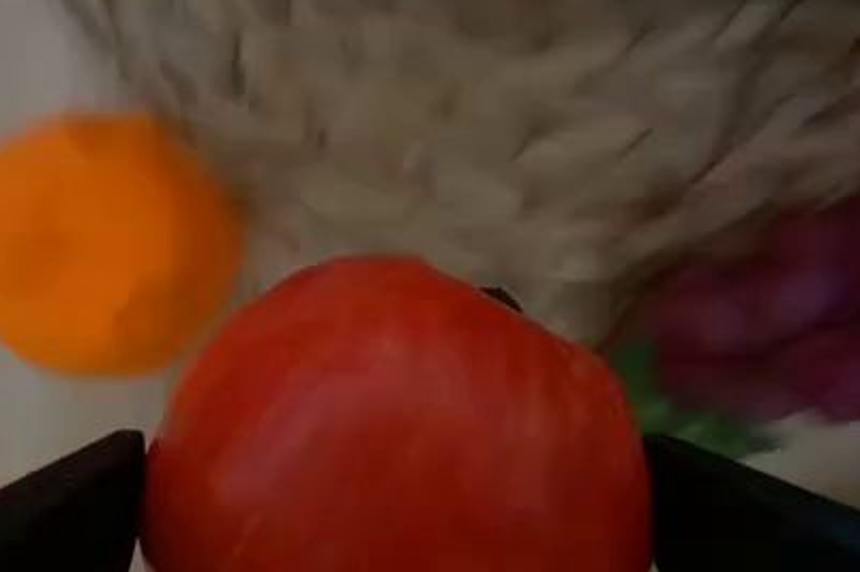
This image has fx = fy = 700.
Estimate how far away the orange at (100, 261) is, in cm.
17.4
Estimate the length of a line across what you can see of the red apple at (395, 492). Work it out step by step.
Actual size ≈ 6.5 cm
Endpoints: (146, 492), (648, 492)
Size in pixels = 648 − 146 = 502 px
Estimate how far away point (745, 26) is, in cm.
19.1
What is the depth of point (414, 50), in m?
0.199
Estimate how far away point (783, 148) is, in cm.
19.3
